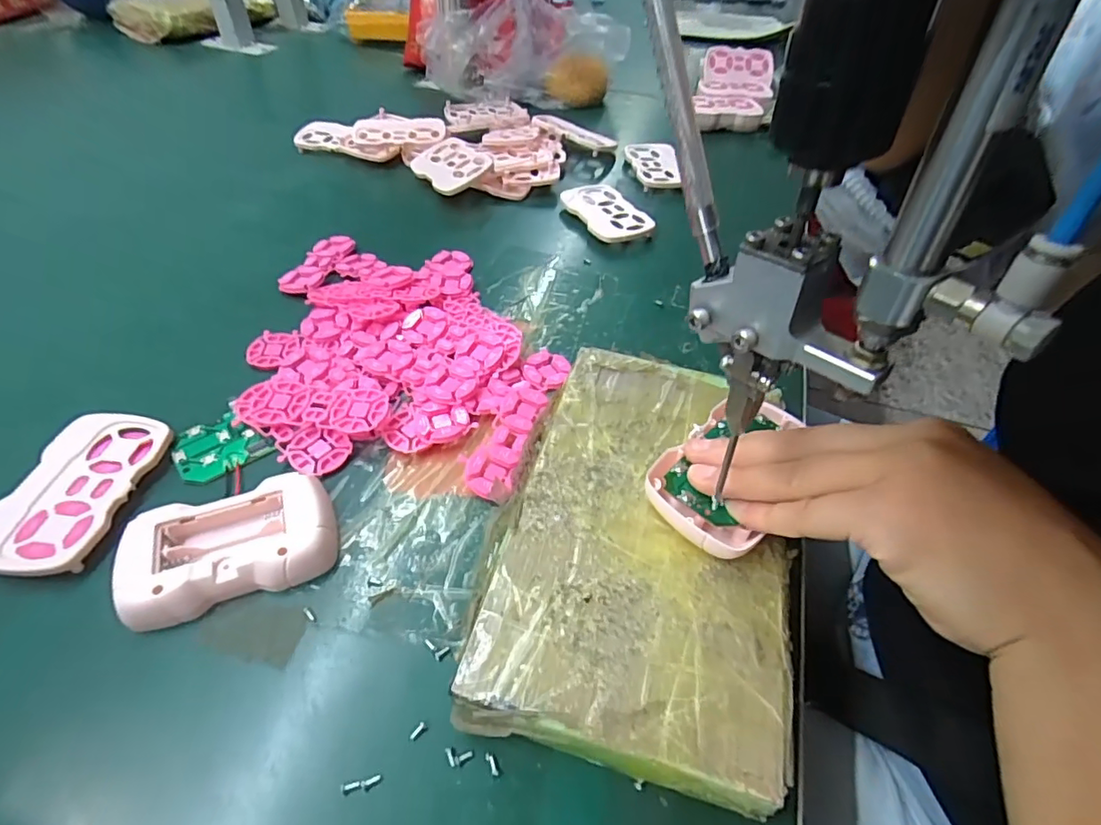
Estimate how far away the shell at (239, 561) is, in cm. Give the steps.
Edges: (111, 581), (337, 520)
Actual size ≈ 10.6 cm
Size in pixels = √((337 - 111)² + (581 - 520)²) = 234 px
Focal length ≈ 540 px
Depth = focal length × actual size / size in pixels = 540 × 10.6 / 234 = 24.5 cm
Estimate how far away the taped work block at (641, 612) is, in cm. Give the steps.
Edges: (629, 354), (629, 777)
Actual size ≈ 20.2 cm
Size in pixels = 777 - 354 = 423 px
Depth = focal length × actual size / size in pixels = 540 × 20.2 / 423 = 25.8 cm
